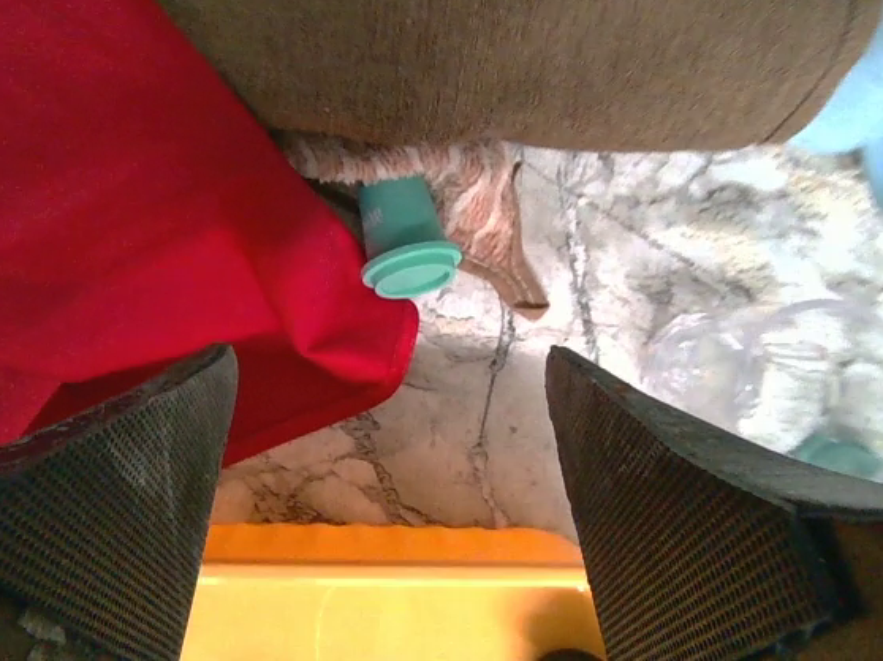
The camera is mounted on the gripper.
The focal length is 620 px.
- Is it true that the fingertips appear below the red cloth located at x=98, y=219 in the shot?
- yes
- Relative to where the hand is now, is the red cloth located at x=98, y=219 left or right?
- left
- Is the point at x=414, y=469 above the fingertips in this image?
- no
